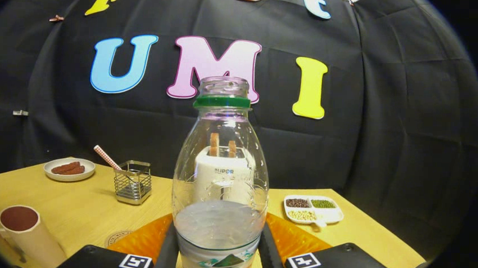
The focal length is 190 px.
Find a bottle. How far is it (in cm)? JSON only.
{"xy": [222, 174], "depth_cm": 9.2}
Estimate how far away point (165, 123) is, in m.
0.661
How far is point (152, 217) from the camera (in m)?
0.350
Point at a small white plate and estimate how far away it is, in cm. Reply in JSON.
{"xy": [65, 178], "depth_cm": 41.6}
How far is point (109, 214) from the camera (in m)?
0.325
